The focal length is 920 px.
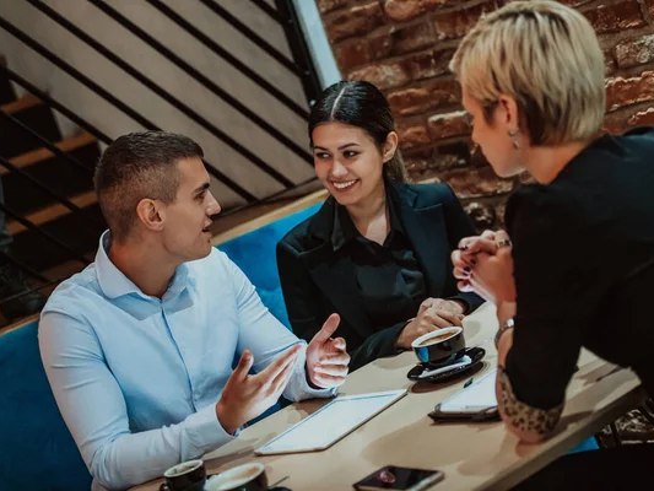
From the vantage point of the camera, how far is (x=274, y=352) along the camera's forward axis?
2.38 meters

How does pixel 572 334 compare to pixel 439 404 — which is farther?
pixel 439 404

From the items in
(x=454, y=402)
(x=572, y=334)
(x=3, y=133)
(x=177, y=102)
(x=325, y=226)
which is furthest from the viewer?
(x=3, y=133)

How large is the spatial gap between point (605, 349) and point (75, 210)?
7.61ft

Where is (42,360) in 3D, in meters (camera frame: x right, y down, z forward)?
(-0.67, 0.27, 2.16)

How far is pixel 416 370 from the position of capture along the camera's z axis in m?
1.93

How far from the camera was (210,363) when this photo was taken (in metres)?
2.26

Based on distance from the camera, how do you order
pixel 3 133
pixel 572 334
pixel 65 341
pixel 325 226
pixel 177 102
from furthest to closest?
1. pixel 3 133
2. pixel 177 102
3. pixel 325 226
4. pixel 65 341
5. pixel 572 334

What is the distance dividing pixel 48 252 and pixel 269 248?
1682 mm

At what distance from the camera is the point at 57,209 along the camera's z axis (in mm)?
4325

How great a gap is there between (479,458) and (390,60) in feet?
6.44

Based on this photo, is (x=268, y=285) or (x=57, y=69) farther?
(x=57, y=69)

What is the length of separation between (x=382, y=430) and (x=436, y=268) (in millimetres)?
962

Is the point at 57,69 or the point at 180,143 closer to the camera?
the point at 180,143

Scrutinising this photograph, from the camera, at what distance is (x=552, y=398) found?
1389mm

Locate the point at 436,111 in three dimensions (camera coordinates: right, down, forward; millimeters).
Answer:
(364, -448, 3082)

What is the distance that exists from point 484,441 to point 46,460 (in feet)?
4.27

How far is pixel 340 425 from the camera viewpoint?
1761 millimetres

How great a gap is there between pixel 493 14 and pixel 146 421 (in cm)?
121

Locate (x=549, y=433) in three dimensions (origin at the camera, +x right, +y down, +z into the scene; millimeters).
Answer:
(343, 291, 1428)

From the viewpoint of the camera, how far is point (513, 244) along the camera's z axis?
1432 millimetres

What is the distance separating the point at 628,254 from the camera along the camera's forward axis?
1.39 meters

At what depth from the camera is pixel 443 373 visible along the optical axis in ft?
6.00
